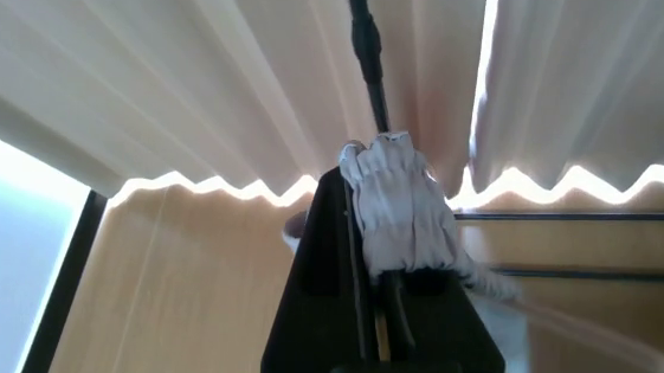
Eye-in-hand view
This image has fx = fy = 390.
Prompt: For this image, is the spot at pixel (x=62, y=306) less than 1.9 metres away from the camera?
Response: Yes.

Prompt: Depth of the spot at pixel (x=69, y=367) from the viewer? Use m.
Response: Roughly 1.35 metres.

